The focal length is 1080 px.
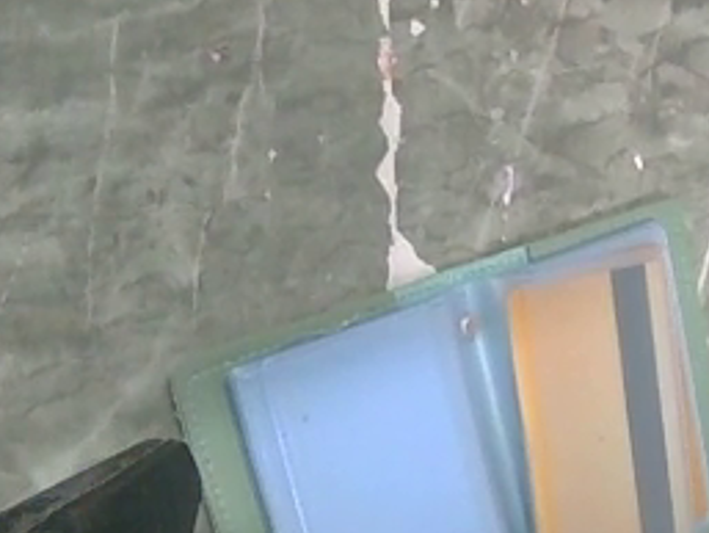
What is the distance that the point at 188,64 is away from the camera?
0.252 meters

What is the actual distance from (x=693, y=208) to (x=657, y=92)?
0.037 m

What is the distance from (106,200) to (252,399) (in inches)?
2.10

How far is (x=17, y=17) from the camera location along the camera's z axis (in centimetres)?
23.6

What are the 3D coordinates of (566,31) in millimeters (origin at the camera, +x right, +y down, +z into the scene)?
(60, -66, 302)

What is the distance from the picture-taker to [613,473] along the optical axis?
0.966 feet

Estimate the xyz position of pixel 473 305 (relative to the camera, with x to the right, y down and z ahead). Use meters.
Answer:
(0.031, 0.010, 0.281)

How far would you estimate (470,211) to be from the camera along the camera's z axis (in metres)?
0.286

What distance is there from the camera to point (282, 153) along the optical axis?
0.262 meters

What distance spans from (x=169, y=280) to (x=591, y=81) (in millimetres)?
134

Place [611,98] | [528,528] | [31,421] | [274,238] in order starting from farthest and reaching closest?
1. [611,98]
2. [528,528]
3. [274,238]
4. [31,421]

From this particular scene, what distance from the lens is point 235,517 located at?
25.4 centimetres

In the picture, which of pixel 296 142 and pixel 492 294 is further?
pixel 492 294

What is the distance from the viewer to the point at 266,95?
10.26 inches

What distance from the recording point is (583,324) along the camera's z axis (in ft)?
0.963

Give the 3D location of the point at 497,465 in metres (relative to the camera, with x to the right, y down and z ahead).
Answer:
(0.038, 0.052, 0.279)

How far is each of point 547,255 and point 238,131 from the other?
9.2cm

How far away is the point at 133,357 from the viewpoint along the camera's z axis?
24.5 cm

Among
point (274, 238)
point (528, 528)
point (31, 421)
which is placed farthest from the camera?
point (528, 528)

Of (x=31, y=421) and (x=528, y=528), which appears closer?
(x=31, y=421)

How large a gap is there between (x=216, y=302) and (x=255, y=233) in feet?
0.061

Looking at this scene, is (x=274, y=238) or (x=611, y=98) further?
(x=611, y=98)
